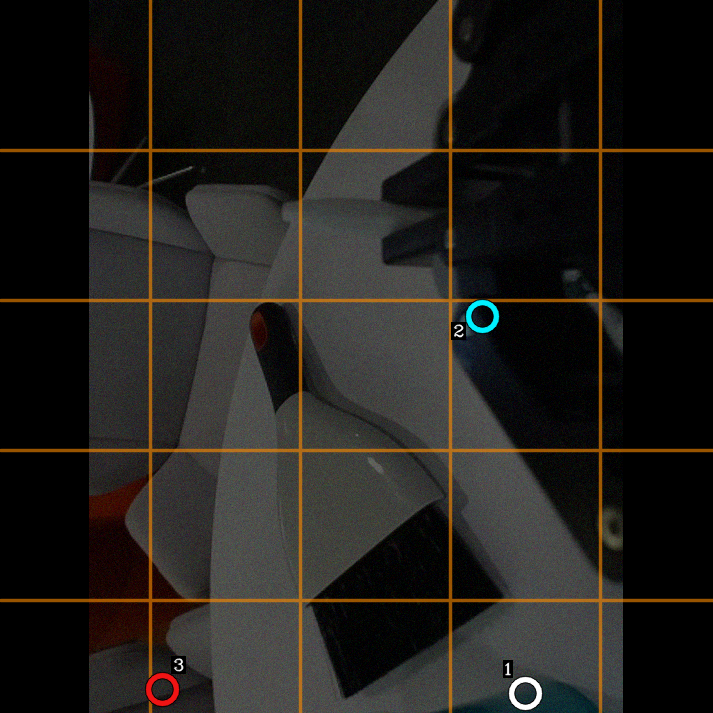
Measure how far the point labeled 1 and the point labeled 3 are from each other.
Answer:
35.8 inches.
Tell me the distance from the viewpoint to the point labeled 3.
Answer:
40.5 inches.
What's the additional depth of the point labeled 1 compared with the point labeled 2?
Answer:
7.4 inches.
